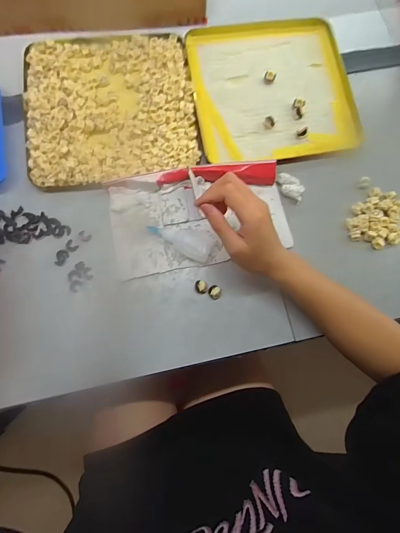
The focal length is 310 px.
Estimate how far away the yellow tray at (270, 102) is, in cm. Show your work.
Opposite edges: (195, 106), (350, 83)
Real size ≈ 24.4 cm
Size in pixels = √((350 - 195)² + (106 - 83)²) = 157 px
Distance = focal length × real size / size in pixels = 310 × 24.4 / 157 = 48.2 cm
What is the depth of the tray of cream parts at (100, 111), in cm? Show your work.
Opposite edges: (24, 112), (195, 112)
Real size ≈ 24.7 cm
Size in pixels = 195 - 24 = 171 px
Distance = focal length × real size / size in pixels = 310 × 24.7 / 171 = 44.8 cm
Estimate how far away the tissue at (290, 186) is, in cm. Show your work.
Opposite edges: (276, 178), (303, 192)
Real size ≈ 4.4 cm
Size in pixels = √((303 - 276)² + (192 - 178)²) = 30 px
Distance = focal length × real size / size in pixels = 310 × 4.4 / 30 = 45.5 cm
